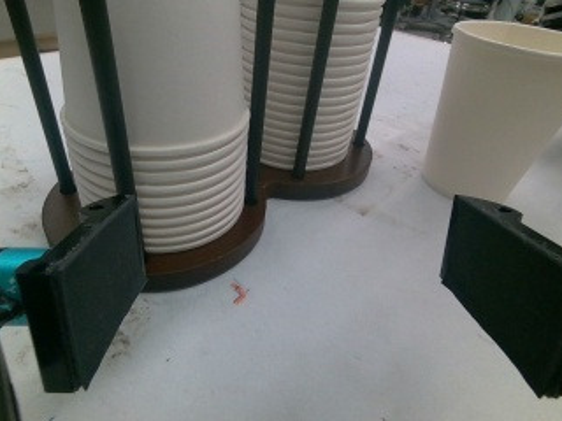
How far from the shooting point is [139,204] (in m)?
0.141

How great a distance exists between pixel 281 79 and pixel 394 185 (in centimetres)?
10.4

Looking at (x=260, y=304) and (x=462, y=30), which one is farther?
(x=462, y=30)

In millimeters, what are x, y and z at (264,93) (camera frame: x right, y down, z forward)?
(-7, -50, 163)

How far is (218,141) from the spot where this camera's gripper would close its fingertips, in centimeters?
5.2

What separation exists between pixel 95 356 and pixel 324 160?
174mm

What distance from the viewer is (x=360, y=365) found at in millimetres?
142

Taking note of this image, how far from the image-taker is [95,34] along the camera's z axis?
99 mm

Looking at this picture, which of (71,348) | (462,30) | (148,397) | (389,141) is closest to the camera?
(71,348)

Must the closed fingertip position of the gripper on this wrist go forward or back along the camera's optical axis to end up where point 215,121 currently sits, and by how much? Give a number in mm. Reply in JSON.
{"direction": "forward", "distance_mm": 26}

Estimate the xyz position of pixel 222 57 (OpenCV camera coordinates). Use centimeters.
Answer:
(-2.1, -5.3, 13.1)

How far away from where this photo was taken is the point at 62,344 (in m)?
0.066

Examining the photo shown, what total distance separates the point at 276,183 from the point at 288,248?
0.043m

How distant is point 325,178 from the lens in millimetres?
223

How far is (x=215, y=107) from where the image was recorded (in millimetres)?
137

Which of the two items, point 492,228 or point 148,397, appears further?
point 148,397

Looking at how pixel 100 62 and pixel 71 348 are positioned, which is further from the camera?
pixel 100 62

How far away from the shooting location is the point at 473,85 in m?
0.208

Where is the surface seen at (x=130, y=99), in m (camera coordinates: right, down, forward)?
(-0.049, -0.036, 0.121)

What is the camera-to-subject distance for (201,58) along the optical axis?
124 mm

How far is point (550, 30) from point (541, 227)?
11.5 centimetres

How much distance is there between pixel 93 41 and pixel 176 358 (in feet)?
0.346

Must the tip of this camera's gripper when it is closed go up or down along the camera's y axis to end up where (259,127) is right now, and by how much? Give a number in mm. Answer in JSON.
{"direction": "up", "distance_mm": 45}

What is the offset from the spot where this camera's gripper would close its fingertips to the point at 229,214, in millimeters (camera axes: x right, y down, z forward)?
(-26, -5, 58)

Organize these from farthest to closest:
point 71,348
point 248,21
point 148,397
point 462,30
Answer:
1. point 462,30
2. point 248,21
3. point 148,397
4. point 71,348

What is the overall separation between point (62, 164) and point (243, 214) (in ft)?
0.294

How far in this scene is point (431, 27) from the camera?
11.854 ft
